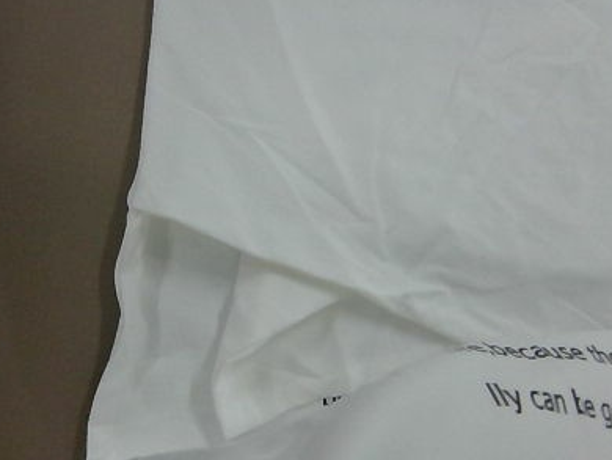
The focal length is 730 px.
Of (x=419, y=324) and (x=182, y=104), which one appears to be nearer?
(x=182, y=104)

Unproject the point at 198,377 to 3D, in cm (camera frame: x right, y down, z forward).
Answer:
(-5.2, 7.1, 35.1)

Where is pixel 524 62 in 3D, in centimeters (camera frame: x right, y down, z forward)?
(11.4, -8.8, 38.8)

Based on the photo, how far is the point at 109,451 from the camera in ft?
1.11

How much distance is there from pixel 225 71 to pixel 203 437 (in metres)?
0.18

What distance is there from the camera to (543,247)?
38.9 cm

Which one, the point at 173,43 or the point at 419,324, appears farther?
the point at 419,324

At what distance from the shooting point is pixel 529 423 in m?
0.22

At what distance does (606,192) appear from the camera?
1.301 ft

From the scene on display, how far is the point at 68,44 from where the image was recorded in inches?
13.51

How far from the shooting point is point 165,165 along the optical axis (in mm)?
348

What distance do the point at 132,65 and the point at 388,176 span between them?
13.9 cm

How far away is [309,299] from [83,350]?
111mm

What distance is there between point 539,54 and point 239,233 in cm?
18.4

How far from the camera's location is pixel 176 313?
1.144 ft

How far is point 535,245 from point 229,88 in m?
0.18

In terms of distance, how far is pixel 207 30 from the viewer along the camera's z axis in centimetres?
35.3

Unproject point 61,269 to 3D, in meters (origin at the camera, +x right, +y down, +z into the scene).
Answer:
(-0.116, 0.019, 0.340)

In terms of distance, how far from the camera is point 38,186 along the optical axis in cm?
33.9

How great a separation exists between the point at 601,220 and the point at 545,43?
3.85 inches

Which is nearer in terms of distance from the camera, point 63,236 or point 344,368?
point 63,236
